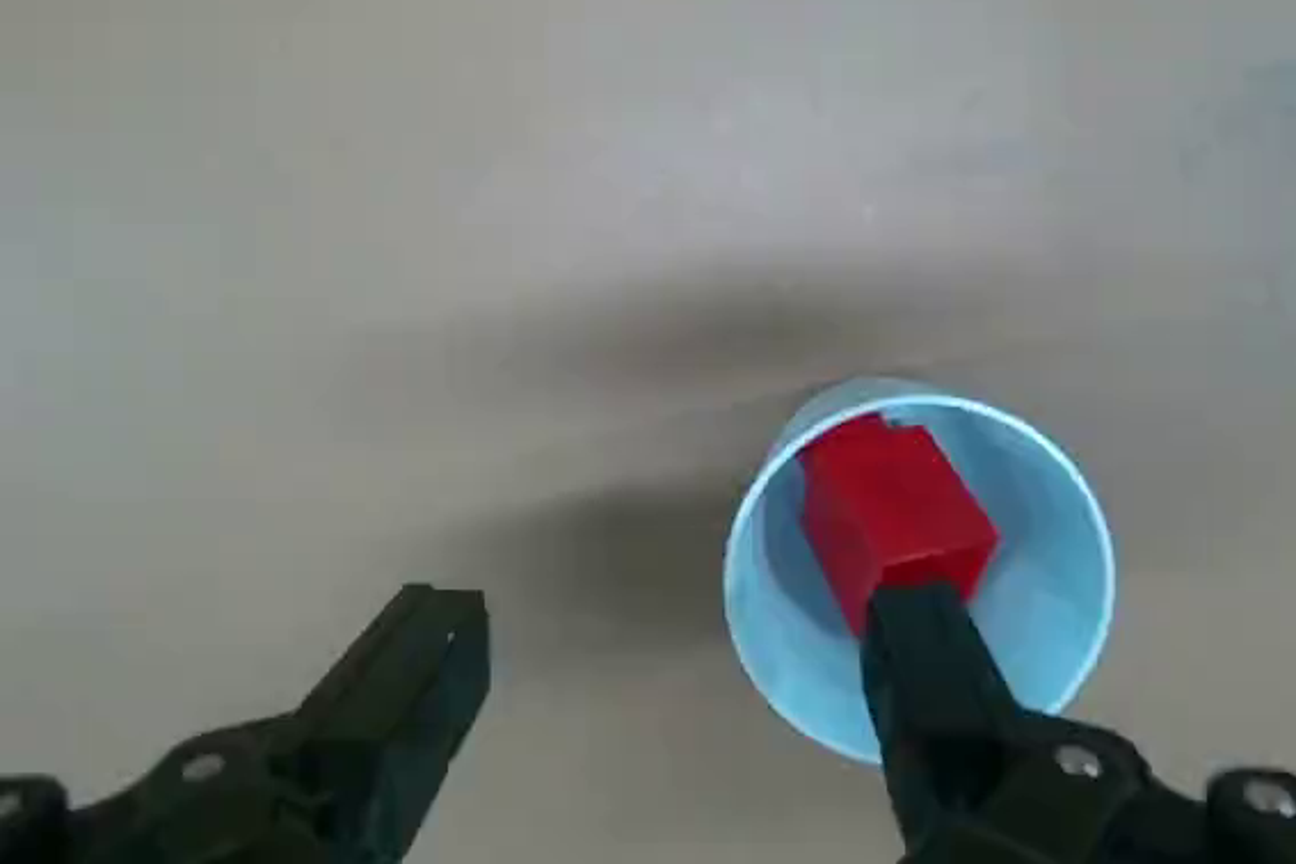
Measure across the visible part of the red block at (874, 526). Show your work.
Physical size ≈ 4.2 cm
Opposite edges: (817, 555), (962, 482)
Size in pixels = sqrt((962 - 817)^2 + (555 - 482)^2) = 162 px
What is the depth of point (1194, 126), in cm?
24.1
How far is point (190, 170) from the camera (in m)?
0.248
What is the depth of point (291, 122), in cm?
24.6
